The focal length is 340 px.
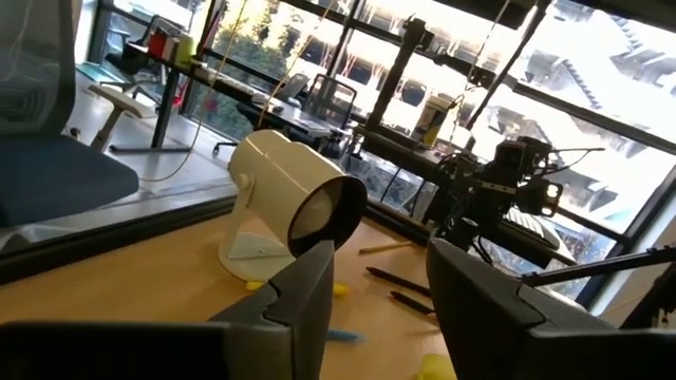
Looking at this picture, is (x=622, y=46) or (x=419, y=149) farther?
(x=622, y=46)

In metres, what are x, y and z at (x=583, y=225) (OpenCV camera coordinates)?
(2.208, 0.286, 3.086)

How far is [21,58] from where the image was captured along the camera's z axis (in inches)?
47.49

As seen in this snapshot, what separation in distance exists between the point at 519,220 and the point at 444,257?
111.5cm

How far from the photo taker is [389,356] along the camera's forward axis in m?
0.383

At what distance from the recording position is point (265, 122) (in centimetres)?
223.5

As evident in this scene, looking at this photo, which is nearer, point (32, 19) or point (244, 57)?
point (32, 19)

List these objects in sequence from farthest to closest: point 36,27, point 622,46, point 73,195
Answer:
point 622,46, point 36,27, point 73,195

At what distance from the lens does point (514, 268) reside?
0.807 m

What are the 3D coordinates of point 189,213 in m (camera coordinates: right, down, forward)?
(-0.206, 0.027, 0.465)

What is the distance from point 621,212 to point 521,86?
139.1 cm

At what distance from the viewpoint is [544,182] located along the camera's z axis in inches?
21.67

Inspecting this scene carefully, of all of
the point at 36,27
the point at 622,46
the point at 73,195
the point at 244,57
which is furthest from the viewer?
the point at 244,57

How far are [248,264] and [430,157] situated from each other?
34.08 inches

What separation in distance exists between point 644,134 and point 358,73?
247.6cm

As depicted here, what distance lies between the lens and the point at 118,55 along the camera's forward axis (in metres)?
3.720

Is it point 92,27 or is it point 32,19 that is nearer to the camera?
point 32,19

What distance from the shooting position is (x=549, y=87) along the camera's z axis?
287.3 centimetres

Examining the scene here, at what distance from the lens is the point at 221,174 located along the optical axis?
3.026 metres

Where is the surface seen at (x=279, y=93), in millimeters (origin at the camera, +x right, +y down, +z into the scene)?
(-623, -1017, 3458)

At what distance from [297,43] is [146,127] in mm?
1707

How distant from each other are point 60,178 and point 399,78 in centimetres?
119.7

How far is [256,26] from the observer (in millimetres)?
3447
